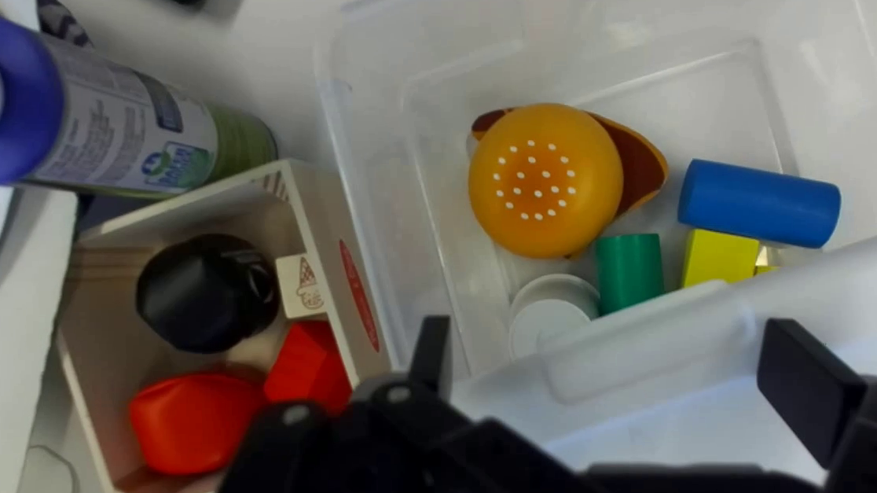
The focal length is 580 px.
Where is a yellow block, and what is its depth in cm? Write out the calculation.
Location: (719, 255)
Endpoints: (685, 257), (756, 264)
Apparent span = √((756 - 685)² + (264 - 257)²) = 71 px
True span ≈ 3.1 cm
Distance from the camera = focal length · true span / apparent span = 580 · 3.1 / 71 = 25.3 cm
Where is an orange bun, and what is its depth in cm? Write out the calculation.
Location: (541, 181)
Endpoints: (468, 181), (623, 181)
Apparent span = 623 - 468 = 155 px
True span ≈ 7.0 cm
Distance from the camera = focal length · true span / apparent span = 580 · 7.0 / 155 = 26.2 cm
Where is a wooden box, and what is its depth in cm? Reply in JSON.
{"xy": [317, 209], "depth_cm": 25.2}
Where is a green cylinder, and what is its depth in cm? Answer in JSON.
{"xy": [629, 273], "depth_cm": 25.0}
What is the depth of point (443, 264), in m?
0.296
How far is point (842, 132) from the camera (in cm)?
27.1
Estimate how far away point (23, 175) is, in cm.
17.4
